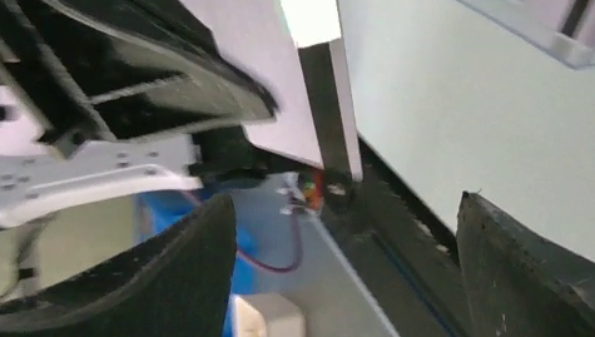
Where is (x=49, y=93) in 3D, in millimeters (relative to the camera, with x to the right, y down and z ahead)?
(-101, -31, 229)

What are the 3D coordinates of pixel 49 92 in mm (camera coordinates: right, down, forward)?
(-101, -32, 229)

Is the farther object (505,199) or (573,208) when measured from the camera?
(505,199)

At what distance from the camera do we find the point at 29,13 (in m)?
0.208

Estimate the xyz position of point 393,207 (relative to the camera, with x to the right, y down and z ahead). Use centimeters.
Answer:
(9.5, 3.7, 51.8)

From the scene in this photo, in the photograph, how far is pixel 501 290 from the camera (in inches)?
4.06

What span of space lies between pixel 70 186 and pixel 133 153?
0.064 m

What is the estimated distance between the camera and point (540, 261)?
0.298ft

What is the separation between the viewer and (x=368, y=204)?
555 mm

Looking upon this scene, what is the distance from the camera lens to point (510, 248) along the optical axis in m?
0.098

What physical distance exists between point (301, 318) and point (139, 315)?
65.0 cm

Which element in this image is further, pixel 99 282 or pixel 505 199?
pixel 505 199

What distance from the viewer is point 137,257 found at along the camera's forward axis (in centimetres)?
10.0

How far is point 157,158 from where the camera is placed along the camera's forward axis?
0.552 metres

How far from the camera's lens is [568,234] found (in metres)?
0.351

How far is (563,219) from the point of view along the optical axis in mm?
353

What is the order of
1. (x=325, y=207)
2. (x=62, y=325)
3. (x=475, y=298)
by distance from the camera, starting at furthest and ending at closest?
(x=325, y=207) → (x=475, y=298) → (x=62, y=325)

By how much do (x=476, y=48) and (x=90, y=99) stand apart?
11.56 inches

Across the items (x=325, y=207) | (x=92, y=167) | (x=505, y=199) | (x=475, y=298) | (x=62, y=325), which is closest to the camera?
(x=62, y=325)

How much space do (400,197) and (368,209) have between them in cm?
5.1

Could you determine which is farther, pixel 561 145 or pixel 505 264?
pixel 561 145

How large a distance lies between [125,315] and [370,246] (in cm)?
49.4

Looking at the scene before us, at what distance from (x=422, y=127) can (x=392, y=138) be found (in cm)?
4.7
